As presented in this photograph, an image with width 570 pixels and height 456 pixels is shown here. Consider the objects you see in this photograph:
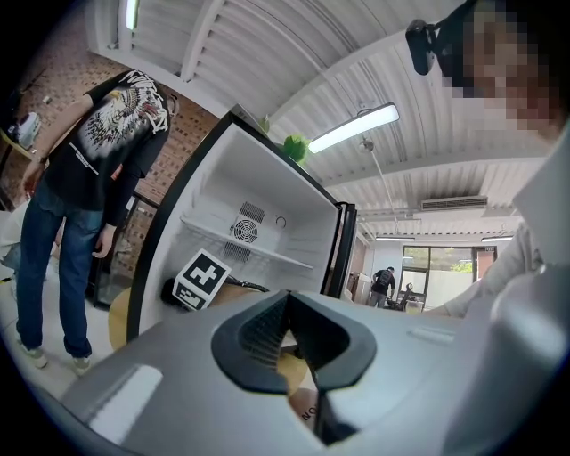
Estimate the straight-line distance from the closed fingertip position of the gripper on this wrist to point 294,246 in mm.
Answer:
382

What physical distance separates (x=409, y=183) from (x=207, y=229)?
3057 mm

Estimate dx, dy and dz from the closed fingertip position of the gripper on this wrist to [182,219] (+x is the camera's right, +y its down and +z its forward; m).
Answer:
(-0.189, -0.062, 0.087)

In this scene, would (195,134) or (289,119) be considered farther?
(289,119)

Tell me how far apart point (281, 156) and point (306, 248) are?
293mm

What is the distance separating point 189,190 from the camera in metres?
0.175

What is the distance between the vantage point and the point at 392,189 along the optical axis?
2281 mm

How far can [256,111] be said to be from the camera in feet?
5.366

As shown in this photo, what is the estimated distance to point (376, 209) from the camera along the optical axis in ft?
10.246

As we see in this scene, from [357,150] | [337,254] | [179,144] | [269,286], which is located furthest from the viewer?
[357,150]

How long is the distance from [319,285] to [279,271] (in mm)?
177

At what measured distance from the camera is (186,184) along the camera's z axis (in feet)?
0.558

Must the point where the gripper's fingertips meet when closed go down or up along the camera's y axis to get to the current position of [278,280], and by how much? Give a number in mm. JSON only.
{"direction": "down", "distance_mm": 151}

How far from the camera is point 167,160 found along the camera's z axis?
1.109 metres

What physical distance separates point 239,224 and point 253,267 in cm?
15.8

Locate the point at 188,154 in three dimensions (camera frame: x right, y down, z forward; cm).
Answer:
(-115.5, -81.5, 125.2)

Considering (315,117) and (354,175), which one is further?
(354,175)

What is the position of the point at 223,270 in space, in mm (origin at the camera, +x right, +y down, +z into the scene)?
(-109, 77, 211)

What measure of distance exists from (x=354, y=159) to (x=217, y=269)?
8.325ft

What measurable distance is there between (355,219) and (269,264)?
33.8 cm

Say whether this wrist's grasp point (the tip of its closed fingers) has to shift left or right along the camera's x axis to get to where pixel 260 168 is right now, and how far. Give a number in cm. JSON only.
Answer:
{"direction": "left", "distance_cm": 7.8}

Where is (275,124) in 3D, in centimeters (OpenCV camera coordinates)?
(-19.7, -157.7, 182.8)

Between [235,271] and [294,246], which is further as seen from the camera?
[294,246]

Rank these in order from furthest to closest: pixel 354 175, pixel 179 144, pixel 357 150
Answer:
pixel 354 175, pixel 357 150, pixel 179 144

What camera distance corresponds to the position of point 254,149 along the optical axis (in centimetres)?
26.5

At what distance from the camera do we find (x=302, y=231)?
1.612 feet

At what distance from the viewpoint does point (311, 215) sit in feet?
1.576
